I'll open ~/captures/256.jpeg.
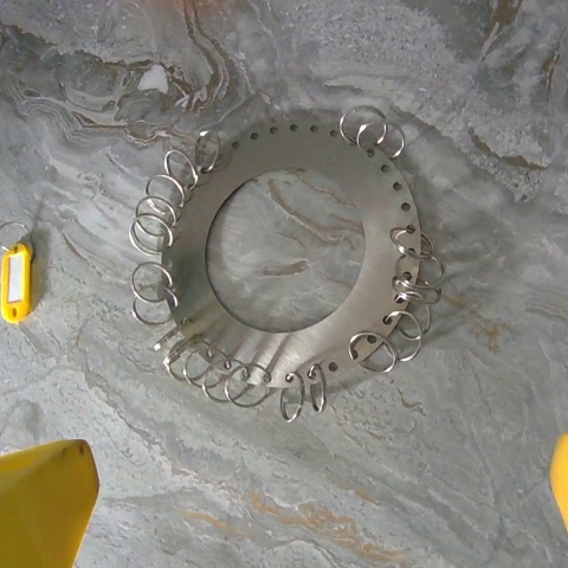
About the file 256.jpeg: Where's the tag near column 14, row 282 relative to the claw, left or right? The answer is left.
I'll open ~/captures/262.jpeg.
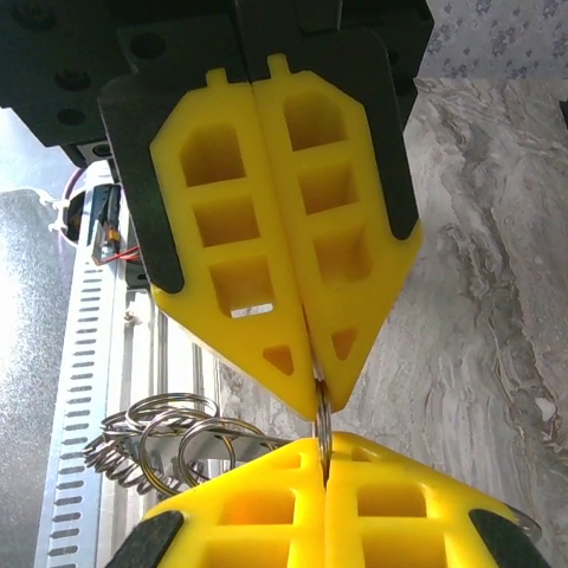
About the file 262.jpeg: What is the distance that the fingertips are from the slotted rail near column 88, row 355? Something like 368 millimetres.
